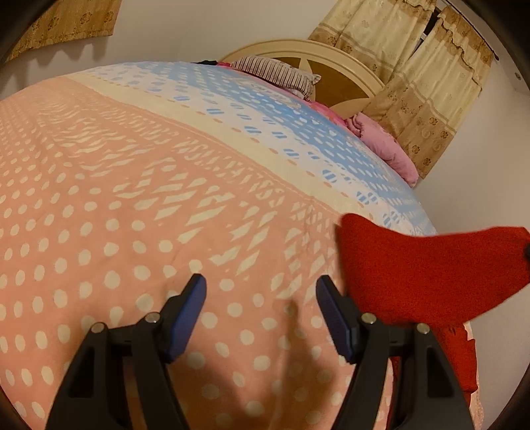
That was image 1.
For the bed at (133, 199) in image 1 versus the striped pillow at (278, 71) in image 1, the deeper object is the striped pillow.
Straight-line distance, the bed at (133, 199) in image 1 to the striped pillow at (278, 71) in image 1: 1417 millimeters.
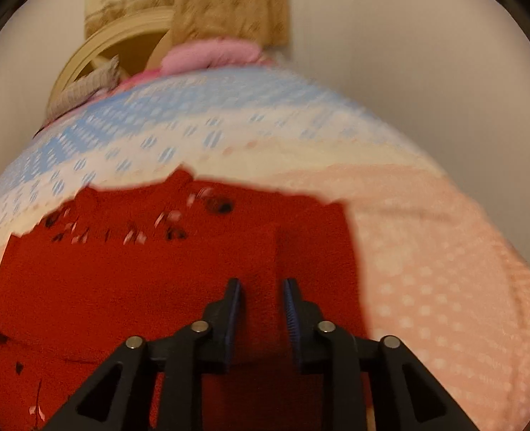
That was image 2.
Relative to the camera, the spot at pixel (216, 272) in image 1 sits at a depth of 126 millimeters.
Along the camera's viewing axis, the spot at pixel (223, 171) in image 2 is 244 millimeters out.
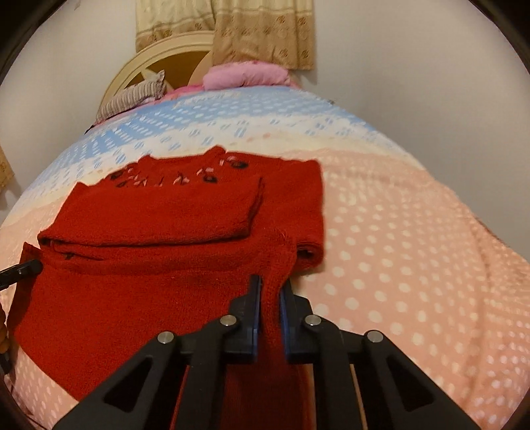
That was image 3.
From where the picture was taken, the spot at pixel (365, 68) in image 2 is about 1235 millimeters away.
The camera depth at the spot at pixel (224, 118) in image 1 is 291 millimeters.
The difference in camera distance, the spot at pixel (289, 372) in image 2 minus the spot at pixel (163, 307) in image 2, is -36 millimeters.
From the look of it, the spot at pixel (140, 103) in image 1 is 229 millimeters from the camera.
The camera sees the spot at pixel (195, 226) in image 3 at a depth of 174 millimeters.
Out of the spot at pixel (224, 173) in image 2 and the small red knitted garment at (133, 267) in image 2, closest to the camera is the small red knitted garment at (133, 267) in image 2.
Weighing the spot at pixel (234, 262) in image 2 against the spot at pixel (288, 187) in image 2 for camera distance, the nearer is the spot at pixel (234, 262) in image 2.
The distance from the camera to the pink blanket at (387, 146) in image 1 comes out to 990 millimeters.
